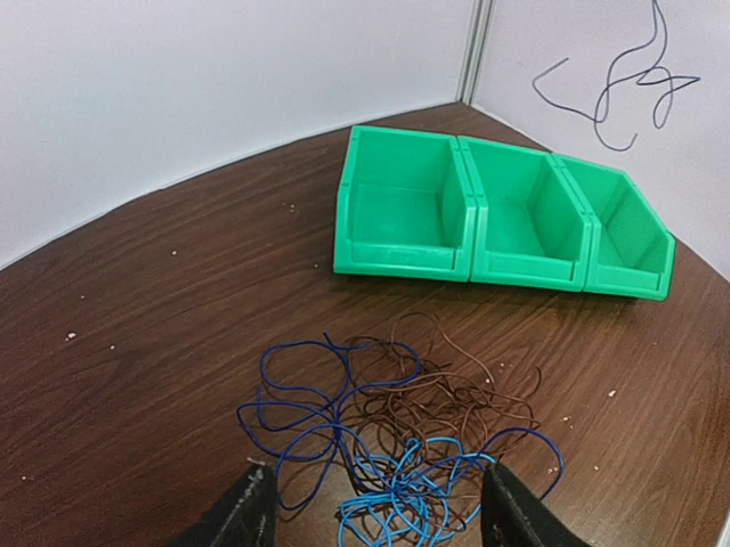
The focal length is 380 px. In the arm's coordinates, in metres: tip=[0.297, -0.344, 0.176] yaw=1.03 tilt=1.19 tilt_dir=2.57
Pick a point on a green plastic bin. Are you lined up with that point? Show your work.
Green plastic bin: at (406, 205)
Going straight down, the gripper lands at: (358, 541)
Gap right in the image ≈ 0.045 m
Gap up in the image ≈ 0.345 m
Image right, in the arm's axes = (cos(yaw), sin(yaw)) = (cos(1.03), sin(1.03)) = (0.515, 0.857)
Image up, in the arm's axes = (-sin(yaw), cos(yaw)) = (-0.857, 0.515)
Move = gap right × image right + gap up × image up = 0.045 × (0.515, 0.857) + 0.345 × (-0.857, 0.515) = (-0.272, 0.216) m
Goal = tip + move = (0.297, -0.344) + (-0.272, 0.216) = (0.025, -0.128) m
Length of the move = √((-0.272)² + 0.216²) = 0.347 m
Lined up (within 0.02 m)? 0.347 ≥ 0.02, so no
